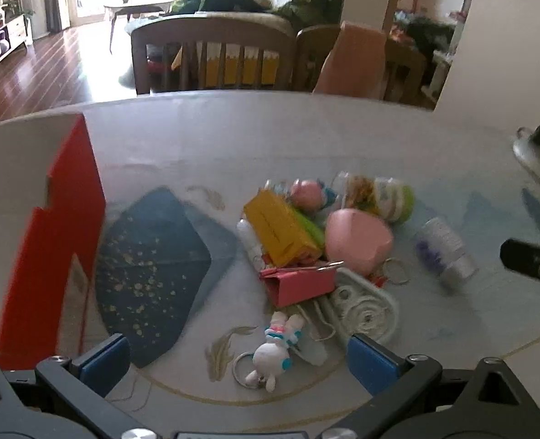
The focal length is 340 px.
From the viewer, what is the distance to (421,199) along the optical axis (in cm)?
40.5

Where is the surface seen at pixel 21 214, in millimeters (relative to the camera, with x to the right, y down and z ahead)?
(-265, -13, 297)

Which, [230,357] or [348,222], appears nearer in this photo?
[230,357]

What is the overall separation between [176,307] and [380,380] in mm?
193

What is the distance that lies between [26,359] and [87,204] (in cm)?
15.9

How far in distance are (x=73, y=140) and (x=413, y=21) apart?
374.0 cm

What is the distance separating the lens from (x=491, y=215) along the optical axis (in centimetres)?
41.3

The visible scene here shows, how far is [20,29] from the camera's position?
8.914 ft

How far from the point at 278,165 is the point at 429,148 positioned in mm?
272

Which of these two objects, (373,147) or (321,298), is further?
(373,147)

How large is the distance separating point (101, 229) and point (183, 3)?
2.170m

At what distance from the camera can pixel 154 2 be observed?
99.91 inches

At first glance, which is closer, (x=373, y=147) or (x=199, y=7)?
(x=373, y=147)

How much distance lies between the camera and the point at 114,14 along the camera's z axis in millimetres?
2486

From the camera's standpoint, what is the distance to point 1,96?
6.890 feet

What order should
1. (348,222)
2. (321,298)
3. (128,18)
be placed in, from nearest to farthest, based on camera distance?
(321,298) < (348,222) < (128,18)

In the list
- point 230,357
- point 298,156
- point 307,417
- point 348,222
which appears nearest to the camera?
point 307,417

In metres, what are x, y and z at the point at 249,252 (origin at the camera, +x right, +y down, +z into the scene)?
(-0.018, 0.029, 0.300)

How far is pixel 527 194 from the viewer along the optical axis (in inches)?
19.09

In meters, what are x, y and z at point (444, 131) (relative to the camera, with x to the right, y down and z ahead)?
(0.326, -0.170, 0.567)

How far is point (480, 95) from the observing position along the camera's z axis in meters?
0.963

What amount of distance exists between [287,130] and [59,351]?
38.9 cm

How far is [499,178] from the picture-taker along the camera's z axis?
0.493m
